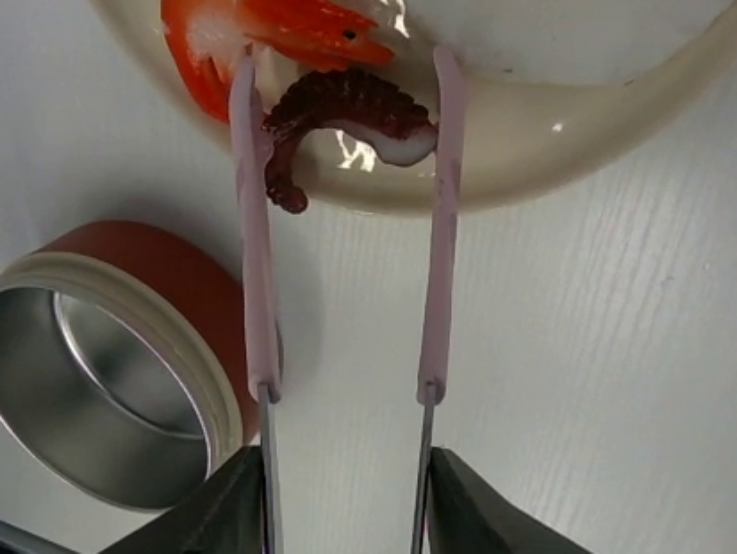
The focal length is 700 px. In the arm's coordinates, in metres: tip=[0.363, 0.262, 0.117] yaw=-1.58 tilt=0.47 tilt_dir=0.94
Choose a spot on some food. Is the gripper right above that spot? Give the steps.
Food: pixel (589, 9)
Going straight down, the gripper lands at: (472, 258)
Gap right in the image ≈ 0.026 m
Gap up in the image ≈ 0.077 m
Image right, in the arm's axes = (cos(yaw), sin(yaw)) = (cos(-1.58), sin(-1.58)) = (-0.009, -1.000)
Image up, in the arm's axes = (-sin(yaw), cos(yaw)) = (1.000, -0.009)
Move = gap right · image right + gap up · image up = 0.026 · (-0.009, -1.000) + 0.077 · (1.000, -0.009) = (0.077, -0.027) m
Target = tip + move = (0.363, 0.262) + (0.077, -0.027) = (0.440, 0.235) m
Length of the move = √(0.077² + (-0.027)²) = 0.082 m
Lined up (within 0.02 m)? 0.082 ≥ 0.02, so no
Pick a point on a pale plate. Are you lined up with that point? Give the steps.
Pale plate: pixel (534, 138)
Going straight down, the gripper lands at: (472, 258)
Gap right in the image ≈ 0.016 m
Gap up in the image ≈ 0.043 m
Image right, in the arm's axes = (cos(yaw), sin(yaw)) = (cos(-1.58), sin(-1.58)) = (-0.009, -1.000)
Image up, in the arm's axes = (-sin(yaw), cos(yaw)) = (1.000, -0.009)
Move = gap right · image right + gap up · image up = 0.016 · (-0.009, -1.000) + 0.043 · (1.000, -0.009) = (0.043, -0.016) m
Target = tip + move = (0.363, 0.262) + (0.043, -0.016) = (0.406, 0.246) m
Length of the move = √(0.043² + (-0.016)²) = 0.046 m
Lined up (within 0.02 m)? 0.046 ≥ 0.02, so no
